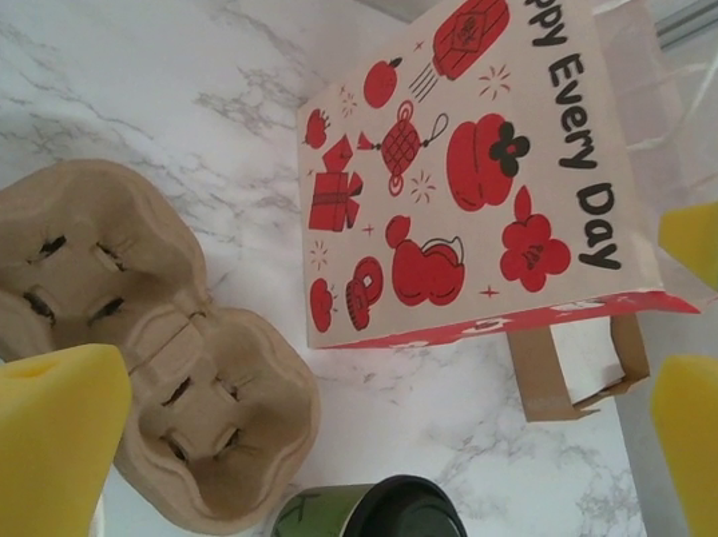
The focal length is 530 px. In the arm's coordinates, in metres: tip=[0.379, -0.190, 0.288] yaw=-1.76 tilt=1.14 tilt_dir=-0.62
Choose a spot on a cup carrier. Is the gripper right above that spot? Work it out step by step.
Cup carrier: at (135, 338)
Going straight down, the gripper lands at: (49, 428)
Offset right in the image ~ 0.015 m
Offset up in the image ~ 0.042 m
Image right, in the arm's axes = (cos(yaw), sin(yaw)) = (cos(-1.76), sin(-1.76)) = (-0.188, -0.982)
Image up, in the arm's axes = (-sin(yaw), cos(yaw)) = (0.982, -0.188)
Move = offset right * image right + offset up * image up = 0.015 * (-0.188, -0.982) + 0.042 * (0.982, -0.188) = (0.038, -0.023) m
Target = tip + move = (0.379, -0.190) + (0.038, -0.023) = (0.417, -0.213) m
Length of the move = sqrt(0.038**2 + (-0.023)**2) = 0.044 m
Lined up (within 0.02 m)? 0.044 >= 0.02, so no
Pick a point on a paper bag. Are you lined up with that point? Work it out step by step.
Paper bag: at (468, 163)
Going straight down, the gripper lands at: (49, 428)
Offset right in the image ~ 0.143 m
Offset up in the image ~ 0.147 m
Image right, in the arm's axes = (cos(yaw), sin(yaw)) = (cos(-1.76), sin(-1.76)) = (-0.188, -0.982)
Image up, in the arm's axes = (-sin(yaw), cos(yaw)) = (0.982, -0.188)
Move = offset right * image right + offset up * image up = 0.143 * (-0.188, -0.982) + 0.147 * (0.982, -0.188) = (0.117, -0.168) m
Target = tip + move = (0.379, -0.190) + (0.117, -0.168) = (0.496, -0.358) m
Length of the move = sqrt(0.117**2 + (-0.168)**2) = 0.205 m
Lined up (within 0.02 m)? 0.205 >= 0.02, so no
